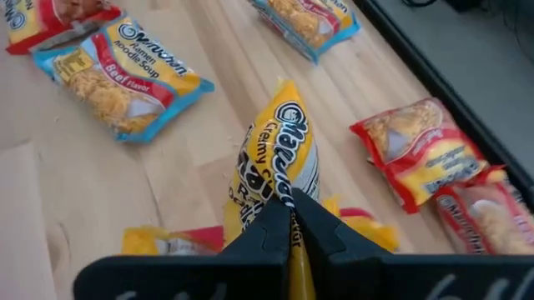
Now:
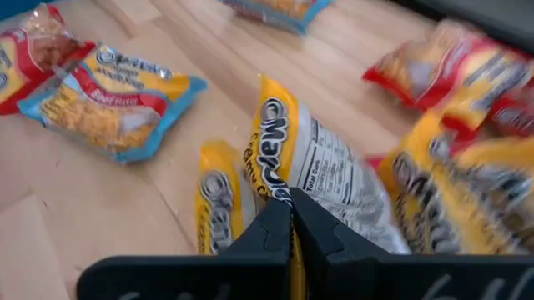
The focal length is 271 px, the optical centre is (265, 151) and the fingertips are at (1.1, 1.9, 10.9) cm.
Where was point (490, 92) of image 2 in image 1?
[441, 178]
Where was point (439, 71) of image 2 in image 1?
[411, 146]
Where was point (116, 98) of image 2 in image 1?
[129, 80]
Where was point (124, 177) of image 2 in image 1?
[119, 154]
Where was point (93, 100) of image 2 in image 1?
[107, 74]
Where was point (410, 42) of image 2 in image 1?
[399, 111]
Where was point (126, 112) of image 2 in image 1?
[135, 97]
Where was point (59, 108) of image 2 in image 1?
[73, 72]
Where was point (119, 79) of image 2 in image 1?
[136, 60]
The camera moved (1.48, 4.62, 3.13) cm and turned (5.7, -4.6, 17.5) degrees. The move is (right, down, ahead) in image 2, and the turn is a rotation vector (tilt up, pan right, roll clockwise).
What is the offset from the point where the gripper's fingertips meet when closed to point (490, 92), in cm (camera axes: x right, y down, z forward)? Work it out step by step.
In image 1: (441, 178)
Lens distortion: small
With the camera's turn undone = (441, 178) rotated by (-5.7, 4.6, -17.5) degrees = (479, 146)
Disparity in y = 146 − 92 = 54 px
Pixels from centre = 146 − 151 = -5 px
Depth = (focal length × move down − pixels from centre × move ahead) / disparity = (271 × 4.62 − (-5) × 3.13) / 54 = (1252.02 − (-15.65)) / 54 = 1267.67 / 54 = 23.5 cm
Right of the camera ≈ 19.7 cm
Down from the camera ≈ -5.3 cm
From the fingertips = (right, down, depth) − fingertips = (19.7, -5.3, 23.5) − (1.1, 1.9, 10.9) = (18.6, -7.2, 12.6) cm
Between the fingers? no
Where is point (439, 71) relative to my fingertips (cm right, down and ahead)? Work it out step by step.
In image 1: (411, 146)
Lens distortion: small
With the camera's turn undone = (411, 146) rotated by (-5.7, 4.6, -17.5) degrees = (435, 124)
Disparity in y = 124 − 71 = 53 px
Pixels from centre = 124 − 151 = -27 px
Depth = (focal length × move down − pixels from centre × move ahead) / disparity = (271 × 4.62 − (-27) × 3.13) / 53 = (1252.02 − (-84.51)) / 53 = 1336.53 / 53 = 25.2 cm
Right of the camera ≈ 16.4 cm
Down from the camera ≈ -7.6 cm
From the fingertips = (right, down, depth) − fingertips = (16.4, -7.6, 25.2) − (1.1, 1.9, 10.9) = (15.3, -9.5, 14.3) cm
Between the fingers? no
